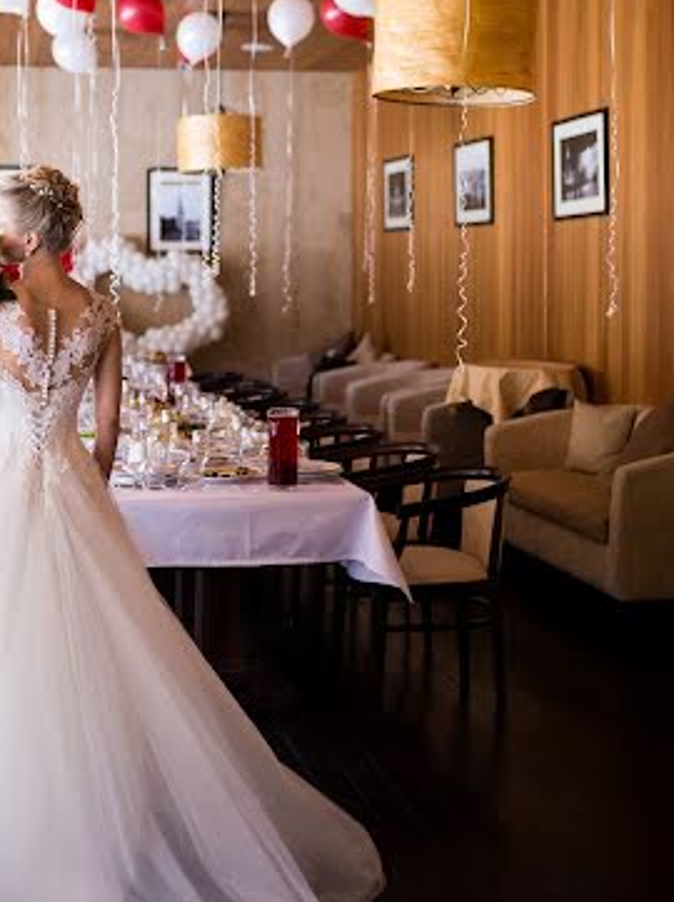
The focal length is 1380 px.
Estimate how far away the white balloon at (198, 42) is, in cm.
854.3
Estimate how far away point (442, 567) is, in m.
4.97
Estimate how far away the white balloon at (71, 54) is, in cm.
850.0
